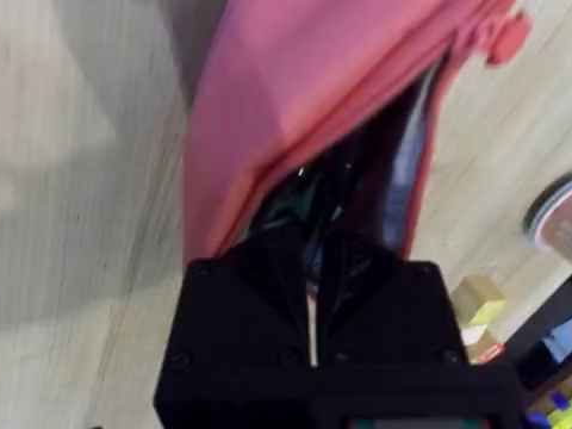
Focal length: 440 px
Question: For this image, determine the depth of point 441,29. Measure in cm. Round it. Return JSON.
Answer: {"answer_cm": 12}

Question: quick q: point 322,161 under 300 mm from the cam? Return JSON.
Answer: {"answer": true}

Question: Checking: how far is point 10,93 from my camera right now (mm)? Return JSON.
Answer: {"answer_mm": 182}

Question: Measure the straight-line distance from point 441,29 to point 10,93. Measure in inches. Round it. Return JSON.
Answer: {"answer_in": 7}

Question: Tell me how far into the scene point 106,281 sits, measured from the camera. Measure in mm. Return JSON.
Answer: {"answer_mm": 262}

